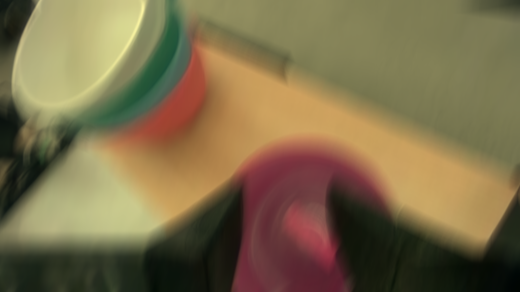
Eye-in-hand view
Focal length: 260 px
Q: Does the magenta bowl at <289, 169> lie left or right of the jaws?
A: right
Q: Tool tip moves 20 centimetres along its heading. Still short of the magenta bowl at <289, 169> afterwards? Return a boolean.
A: false
